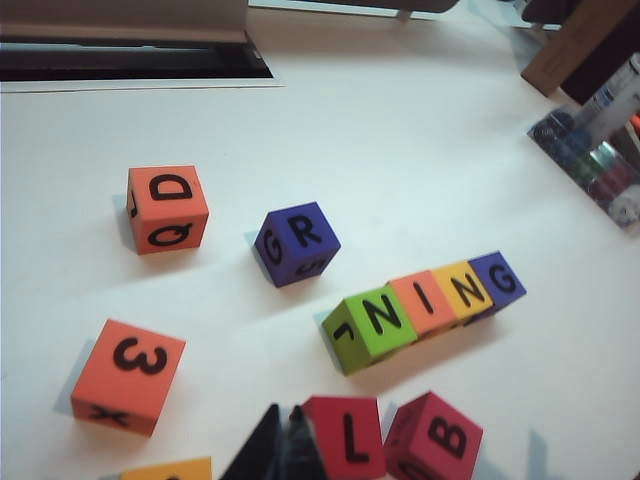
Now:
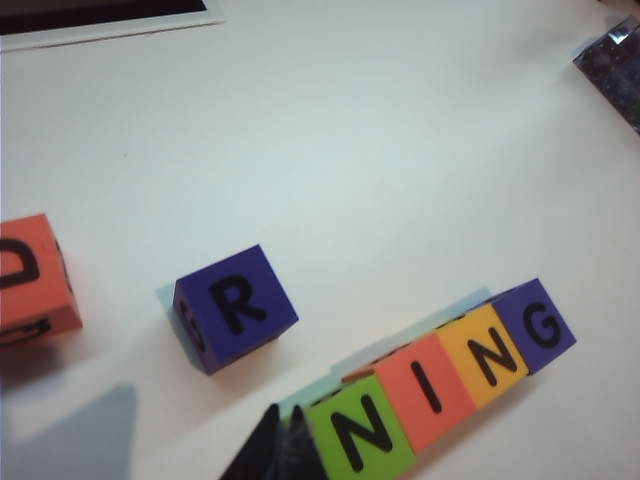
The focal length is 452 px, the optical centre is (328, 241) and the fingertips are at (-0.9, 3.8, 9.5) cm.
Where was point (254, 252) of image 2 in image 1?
[313, 205]
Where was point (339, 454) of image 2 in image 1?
[367, 323]
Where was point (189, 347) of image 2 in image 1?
[264, 269]
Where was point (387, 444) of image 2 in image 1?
[398, 324]
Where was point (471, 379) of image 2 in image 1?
[453, 300]
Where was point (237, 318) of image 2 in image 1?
[304, 238]
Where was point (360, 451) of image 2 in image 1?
[381, 324]
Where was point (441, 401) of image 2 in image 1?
[433, 308]
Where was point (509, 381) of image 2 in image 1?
[479, 306]
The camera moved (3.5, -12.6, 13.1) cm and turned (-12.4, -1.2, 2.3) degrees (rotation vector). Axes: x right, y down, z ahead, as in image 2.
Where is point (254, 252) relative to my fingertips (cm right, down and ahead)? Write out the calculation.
In image 1: (313, 205)
Lens distortion: small
Without the rotation = (313, 205) rotated by (12.4, 1.2, -2.3) degrees = (319, 104)
Shift in y = 104 − 252 = -148 px
Pixels from centre = 104 − 241 = -137 px
Depth = (focal length × move down − pixels from centre × move ahead) / shift = (452 × (-12.6) − (-137) × 13.1) / (-148) = (-5695.2 − (-1794.7)) / (-148) = -3900.5 / (-148) = 26.4 cm
Right of the camera = (x − centre x) × depth / focal length = (254 − 328) × 26.4 / 452 = -4.3 cm
Down from the camera = (y − centre y) × depth / focal length = (252 − 241) × 26.4 / 452 = 0.6 cm
Offset = (right, down, depth) − fingertips = (-4.3, 0.6, 26.4) − (-0.9, 3.8, 9.5) = (-3.4, -3.2, 16.9) cm
Would closing now pinch that exact spot? no
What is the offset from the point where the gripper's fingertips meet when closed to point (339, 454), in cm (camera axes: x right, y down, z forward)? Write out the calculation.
In image 1: (367, 323)
Lens distortion: small
Without the rotation = (367, 323) rotated by (12.4, 1.2, -2.3) degrees = (377, 223)
Shift in y = 223 − 454 = -231 px
Pixels from centre = 223 − 241 = -18 px
Depth = (focal length × move down − pixels from centre × move ahead) / shift = (452 × (-12.6) − (-18) × 13.1) / (-231) = (-5695.2 − (-235.8)) / (-231) = -5459.4 / (-231) = 23.6 cm
Right of the camera = (x − centre x) × depth / focal length = (339 − 328) × 23.6 / 452 = 0.6 cm
Down from the camera = (y − centre y) × depth / focal length = (454 − 241) × 23.6 / 452 = 11.1 cm
Offset = (right, down, depth) − fingertips = (0.6, 11.1, 23.6) − (-0.9, 3.8, 9.5) = (1.5, 7.3, 14.1) cm
Would closing now pinch that exact spot? no
